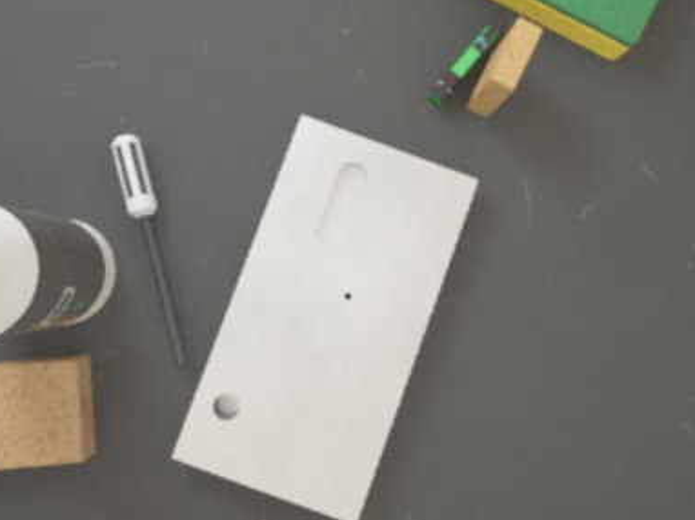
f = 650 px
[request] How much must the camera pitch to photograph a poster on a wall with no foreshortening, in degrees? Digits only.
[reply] 88
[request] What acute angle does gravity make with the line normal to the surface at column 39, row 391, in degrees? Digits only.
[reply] 0
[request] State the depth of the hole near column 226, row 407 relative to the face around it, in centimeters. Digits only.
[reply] 1.6
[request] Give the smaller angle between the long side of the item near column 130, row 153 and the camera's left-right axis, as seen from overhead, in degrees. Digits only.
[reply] 75
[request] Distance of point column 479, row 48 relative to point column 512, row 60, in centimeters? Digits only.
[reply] 4.6
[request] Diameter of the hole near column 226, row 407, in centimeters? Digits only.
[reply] 1.4
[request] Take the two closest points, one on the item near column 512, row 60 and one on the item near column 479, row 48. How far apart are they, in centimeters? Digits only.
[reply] 0.4
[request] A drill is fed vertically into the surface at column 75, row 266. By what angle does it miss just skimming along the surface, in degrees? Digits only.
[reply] 0
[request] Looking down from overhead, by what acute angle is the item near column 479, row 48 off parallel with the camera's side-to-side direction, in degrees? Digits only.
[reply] 50
